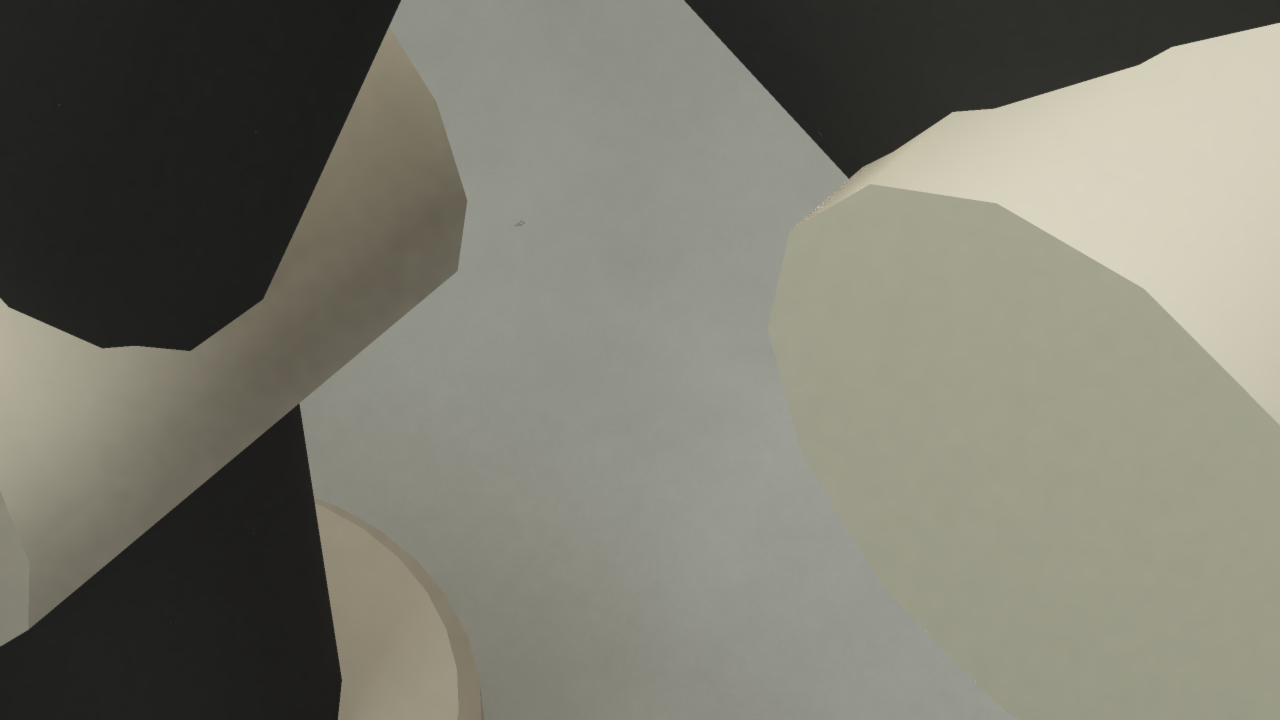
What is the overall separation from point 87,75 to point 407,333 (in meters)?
0.34

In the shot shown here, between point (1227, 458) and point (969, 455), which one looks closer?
point (1227, 458)

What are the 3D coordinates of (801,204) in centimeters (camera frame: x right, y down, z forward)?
(3.5, -3.3, 109.9)

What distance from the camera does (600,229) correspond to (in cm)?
109.8

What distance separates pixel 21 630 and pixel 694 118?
12.20 inches

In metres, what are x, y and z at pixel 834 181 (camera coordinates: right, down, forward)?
(0.042, -0.038, 1.104)

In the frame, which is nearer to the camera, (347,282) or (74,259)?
(74,259)

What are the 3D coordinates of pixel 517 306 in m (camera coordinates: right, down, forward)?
(-0.026, -0.011, 1.084)

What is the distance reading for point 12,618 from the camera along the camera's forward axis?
84.7 cm

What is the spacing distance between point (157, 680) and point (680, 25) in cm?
28.1

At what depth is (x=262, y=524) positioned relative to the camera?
0.90m

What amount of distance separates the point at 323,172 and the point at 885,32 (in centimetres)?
25.3

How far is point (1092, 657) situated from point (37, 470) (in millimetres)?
242

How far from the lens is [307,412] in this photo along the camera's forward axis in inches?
42.02

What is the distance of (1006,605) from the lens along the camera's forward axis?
0.64 metres

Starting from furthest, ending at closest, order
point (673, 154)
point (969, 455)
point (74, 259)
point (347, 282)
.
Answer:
1. point (673, 154)
2. point (347, 282)
3. point (74, 259)
4. point (969, 455)

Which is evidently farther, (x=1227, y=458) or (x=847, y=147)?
(x=847, y=147)

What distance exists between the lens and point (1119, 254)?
1.910 feet

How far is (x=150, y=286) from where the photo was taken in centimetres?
80.8

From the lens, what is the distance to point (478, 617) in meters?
1.03

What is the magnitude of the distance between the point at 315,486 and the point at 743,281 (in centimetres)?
10.3

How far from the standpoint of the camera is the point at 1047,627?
638 mm

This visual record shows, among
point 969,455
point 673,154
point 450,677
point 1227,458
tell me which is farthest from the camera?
point 673,154
